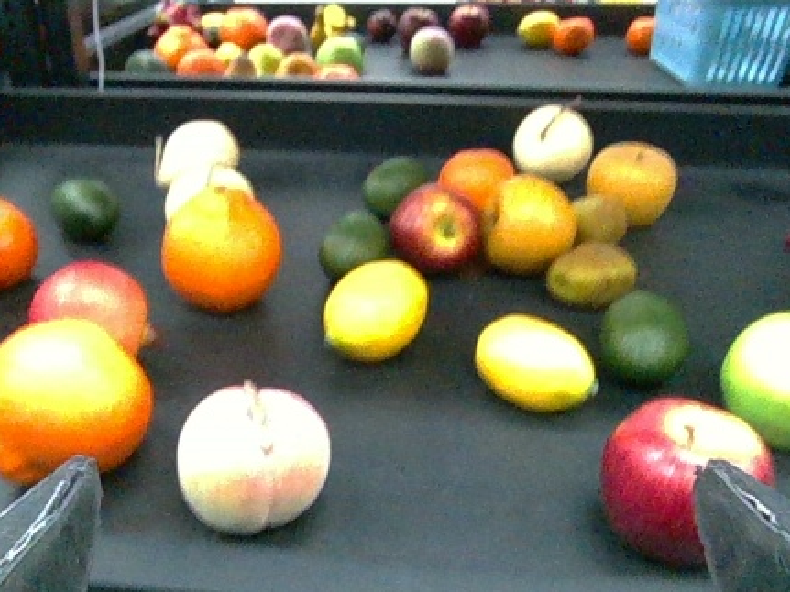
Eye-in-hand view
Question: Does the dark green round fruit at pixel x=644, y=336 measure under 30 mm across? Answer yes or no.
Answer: no

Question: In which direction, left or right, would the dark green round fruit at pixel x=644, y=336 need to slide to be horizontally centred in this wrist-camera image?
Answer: left

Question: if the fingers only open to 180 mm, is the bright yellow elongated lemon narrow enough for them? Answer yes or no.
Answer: yes

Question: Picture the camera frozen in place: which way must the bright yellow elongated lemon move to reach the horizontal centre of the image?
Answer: left

